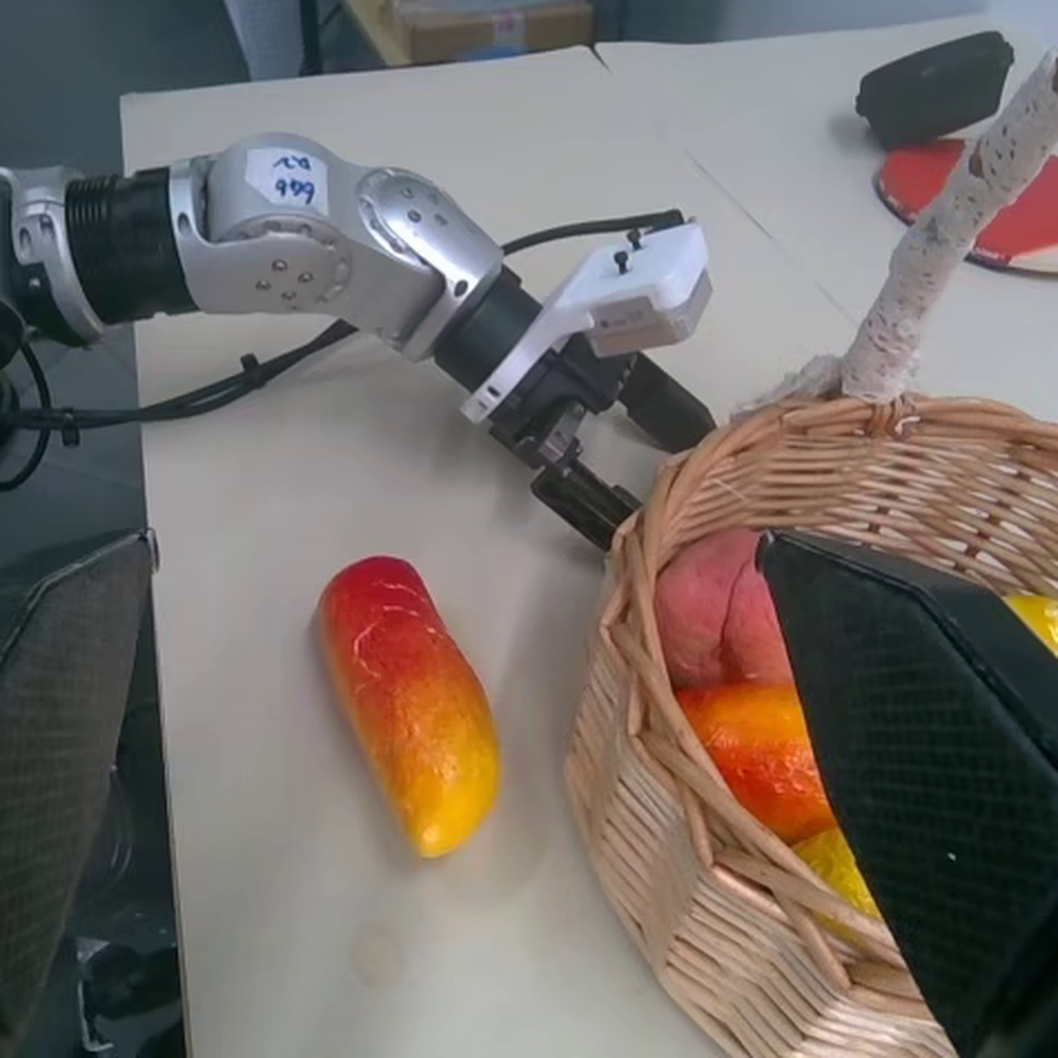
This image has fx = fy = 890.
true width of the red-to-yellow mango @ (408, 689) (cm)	4
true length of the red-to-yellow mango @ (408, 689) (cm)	10
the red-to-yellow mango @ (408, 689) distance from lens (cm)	28
